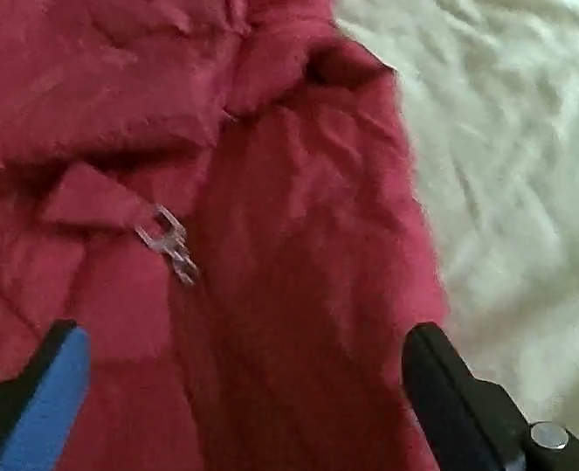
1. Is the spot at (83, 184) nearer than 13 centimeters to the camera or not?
nope
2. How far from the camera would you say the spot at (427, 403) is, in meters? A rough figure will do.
0.10
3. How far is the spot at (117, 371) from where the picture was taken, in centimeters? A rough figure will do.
20
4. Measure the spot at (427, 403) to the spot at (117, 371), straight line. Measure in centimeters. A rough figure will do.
13
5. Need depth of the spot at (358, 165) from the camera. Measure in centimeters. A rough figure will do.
19
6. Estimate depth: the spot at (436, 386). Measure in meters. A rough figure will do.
0.10
